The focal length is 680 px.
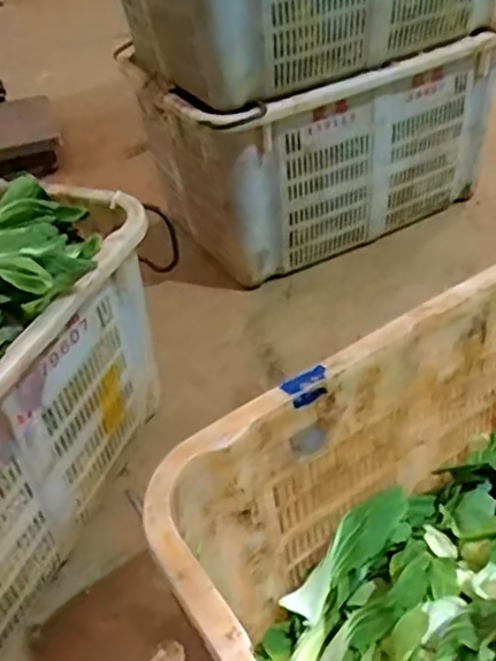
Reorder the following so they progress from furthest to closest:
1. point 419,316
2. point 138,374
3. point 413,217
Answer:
point 413,217
point 138,374
point 419,316

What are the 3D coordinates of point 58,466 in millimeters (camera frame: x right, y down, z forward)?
(-233, 166, 828)

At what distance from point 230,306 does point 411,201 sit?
16.80 inches

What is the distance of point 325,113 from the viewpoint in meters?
1.156

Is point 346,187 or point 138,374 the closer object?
point 138,374

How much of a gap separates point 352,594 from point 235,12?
32.24 inches

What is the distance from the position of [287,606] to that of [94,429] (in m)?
0.336

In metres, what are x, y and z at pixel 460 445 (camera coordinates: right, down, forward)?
(0.262, 0.141, 0.830)

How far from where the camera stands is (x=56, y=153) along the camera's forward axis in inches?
71.50

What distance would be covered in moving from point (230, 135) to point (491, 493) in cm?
67.1

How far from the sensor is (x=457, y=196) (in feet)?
4.781

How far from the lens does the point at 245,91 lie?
1.096m

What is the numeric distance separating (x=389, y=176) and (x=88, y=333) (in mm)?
719

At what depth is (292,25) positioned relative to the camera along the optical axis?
1056mm

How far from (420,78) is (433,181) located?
0.227 meters

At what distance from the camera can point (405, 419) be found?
2.432ft

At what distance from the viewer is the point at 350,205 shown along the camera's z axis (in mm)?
1290

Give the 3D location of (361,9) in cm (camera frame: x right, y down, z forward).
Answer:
(17.9, -50.5, 108.9)

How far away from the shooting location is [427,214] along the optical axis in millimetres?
1416

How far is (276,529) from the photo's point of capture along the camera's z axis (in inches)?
27.29

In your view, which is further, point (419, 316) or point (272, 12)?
point (272, 12)

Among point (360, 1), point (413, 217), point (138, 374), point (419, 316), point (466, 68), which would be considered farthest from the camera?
point (413, 217)

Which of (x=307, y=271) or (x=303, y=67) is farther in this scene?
(x=307, y=271)
